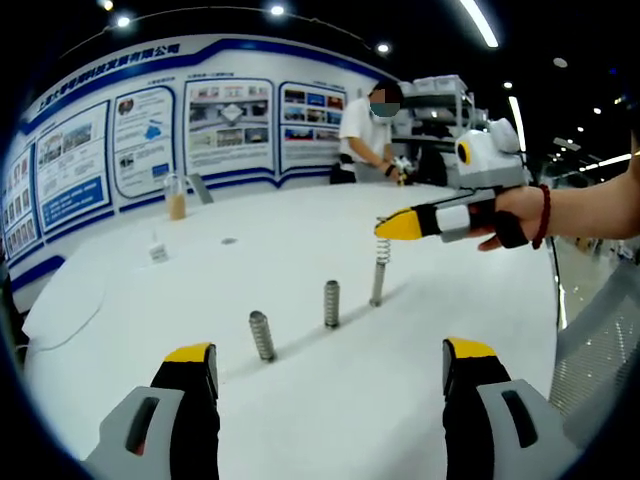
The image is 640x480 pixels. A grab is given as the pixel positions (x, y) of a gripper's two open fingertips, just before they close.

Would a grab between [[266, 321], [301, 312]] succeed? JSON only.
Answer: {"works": false, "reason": "misses"}

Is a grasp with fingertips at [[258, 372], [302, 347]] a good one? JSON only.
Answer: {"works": false, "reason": "misses"}

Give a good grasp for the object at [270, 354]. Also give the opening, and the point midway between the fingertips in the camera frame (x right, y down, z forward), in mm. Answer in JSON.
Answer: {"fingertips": [[244, 344], [283, 334]], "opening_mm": 37, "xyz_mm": [-55, 84, 170]}

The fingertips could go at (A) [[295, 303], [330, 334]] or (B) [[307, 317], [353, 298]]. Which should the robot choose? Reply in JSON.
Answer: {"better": "B", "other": "misses"}

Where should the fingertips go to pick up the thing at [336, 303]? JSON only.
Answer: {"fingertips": [[307, 318], [352, 297]]}

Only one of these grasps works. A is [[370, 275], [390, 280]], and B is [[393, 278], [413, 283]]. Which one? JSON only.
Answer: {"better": "A", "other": "misses"}

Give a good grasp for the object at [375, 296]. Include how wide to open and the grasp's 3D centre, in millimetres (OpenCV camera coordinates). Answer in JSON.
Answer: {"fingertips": [[367, 276], [393, 282]], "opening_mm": 35, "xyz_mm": [68, 43, 258]}

